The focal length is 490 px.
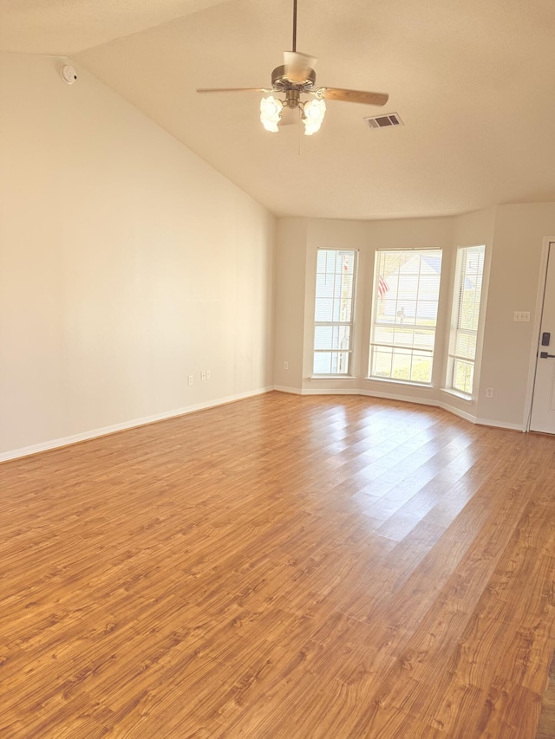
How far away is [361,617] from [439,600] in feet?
1.43

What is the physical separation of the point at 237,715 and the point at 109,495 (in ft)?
7.01

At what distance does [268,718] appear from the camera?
1707 mm

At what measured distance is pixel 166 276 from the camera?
17.7 ft

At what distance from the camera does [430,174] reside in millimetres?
5055

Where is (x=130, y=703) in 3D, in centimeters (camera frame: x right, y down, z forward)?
(-53, 120, 175)

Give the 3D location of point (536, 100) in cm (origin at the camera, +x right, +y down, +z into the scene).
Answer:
(194, -202, 364)

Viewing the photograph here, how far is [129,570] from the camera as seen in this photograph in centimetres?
259

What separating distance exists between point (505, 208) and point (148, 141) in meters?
3.92

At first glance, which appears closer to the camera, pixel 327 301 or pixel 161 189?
pixel 161 189

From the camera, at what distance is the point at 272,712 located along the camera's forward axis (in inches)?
68.3

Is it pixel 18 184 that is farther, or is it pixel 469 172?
pixel 469 172

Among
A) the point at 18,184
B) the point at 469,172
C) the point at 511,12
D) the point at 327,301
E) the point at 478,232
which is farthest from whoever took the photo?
the point at 327,301

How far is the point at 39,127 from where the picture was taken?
4086mm

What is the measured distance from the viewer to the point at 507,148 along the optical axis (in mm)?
4348

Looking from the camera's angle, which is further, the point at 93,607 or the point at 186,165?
the point at 186,165

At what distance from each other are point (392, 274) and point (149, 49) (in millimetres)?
4160

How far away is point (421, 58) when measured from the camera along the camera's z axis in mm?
3447

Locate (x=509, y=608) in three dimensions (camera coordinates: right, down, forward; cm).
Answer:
(114, 117, 238)

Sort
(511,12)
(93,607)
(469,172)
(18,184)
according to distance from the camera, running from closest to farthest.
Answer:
1. (93,607)
2. (511,12)
3. (18,184)
4. (469,172)

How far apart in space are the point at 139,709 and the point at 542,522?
2791 millimetres

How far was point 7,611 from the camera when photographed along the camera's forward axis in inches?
88.2

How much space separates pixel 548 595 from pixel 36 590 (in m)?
2.59
